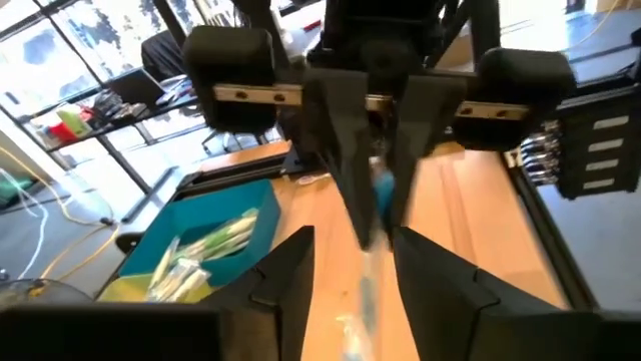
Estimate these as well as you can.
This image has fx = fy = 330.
distance the surface at <445, 330> to the surface at <457, 150>:
0.6 m
the surface at <47, 147> depth estimate:
2.4 m
distance between the surface at <76, 257> and the surface at <52, 143>:
0.9 m
depth of the surface at <52, 143>:
2.3 m
the surface at <457, 150> distance from lens:
0.6 m
the surface at <156, 107> to the surface at <47, 147> straight line:
1.0 m
